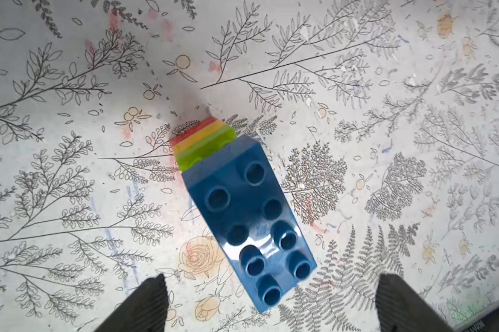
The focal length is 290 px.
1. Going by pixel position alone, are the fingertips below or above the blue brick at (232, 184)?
below
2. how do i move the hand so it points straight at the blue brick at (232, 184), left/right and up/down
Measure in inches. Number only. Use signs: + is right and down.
-0.5, -0.8
